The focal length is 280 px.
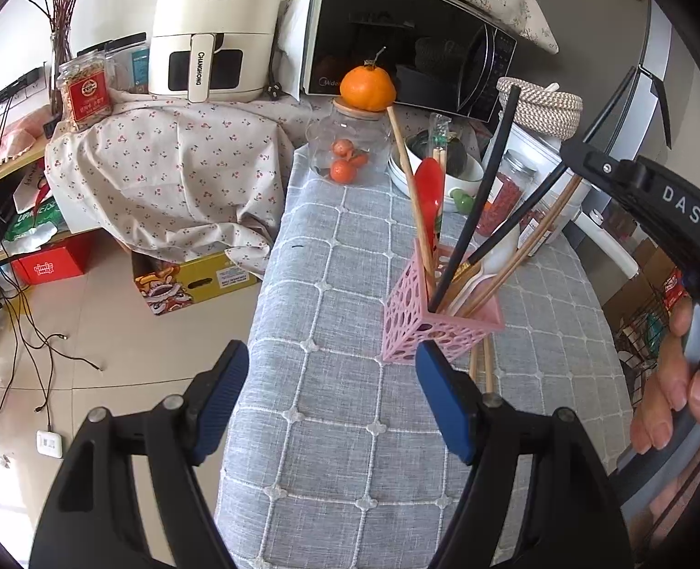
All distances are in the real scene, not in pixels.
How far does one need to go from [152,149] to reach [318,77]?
0.976 feet

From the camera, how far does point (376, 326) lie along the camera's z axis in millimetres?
288

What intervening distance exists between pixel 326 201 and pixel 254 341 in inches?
8.86

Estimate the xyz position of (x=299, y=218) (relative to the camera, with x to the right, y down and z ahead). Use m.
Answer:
(-0.067, -0.088, 0.366)

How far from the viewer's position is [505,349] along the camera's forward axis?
0.991 ft

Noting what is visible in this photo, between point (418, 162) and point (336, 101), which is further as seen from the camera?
point (418, 162)

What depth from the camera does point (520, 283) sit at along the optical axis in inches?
15.06

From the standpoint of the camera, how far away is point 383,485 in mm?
190

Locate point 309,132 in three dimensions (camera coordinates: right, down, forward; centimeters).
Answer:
(-6.4, -25.1, 41.5)

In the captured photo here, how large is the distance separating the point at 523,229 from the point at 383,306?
0.271 meters

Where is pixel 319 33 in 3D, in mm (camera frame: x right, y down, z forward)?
(-38, -376, 296)

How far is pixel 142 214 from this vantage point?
0.399 m

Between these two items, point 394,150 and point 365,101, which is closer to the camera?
point 365,101

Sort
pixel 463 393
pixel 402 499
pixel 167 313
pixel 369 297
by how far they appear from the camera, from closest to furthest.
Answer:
pixel 463 393 → pixel 402 499 → pixel 369 297 → pixel 167 313

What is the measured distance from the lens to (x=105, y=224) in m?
0.361

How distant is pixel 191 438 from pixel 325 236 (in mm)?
307

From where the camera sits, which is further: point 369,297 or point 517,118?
point 517,118

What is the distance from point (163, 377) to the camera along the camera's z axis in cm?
46.5

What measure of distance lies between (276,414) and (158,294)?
44.8cm

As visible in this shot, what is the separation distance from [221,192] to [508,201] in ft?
1.634

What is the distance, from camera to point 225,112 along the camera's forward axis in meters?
0.368

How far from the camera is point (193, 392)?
74mm

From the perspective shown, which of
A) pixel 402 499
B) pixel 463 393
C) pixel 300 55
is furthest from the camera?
pixel 300 55
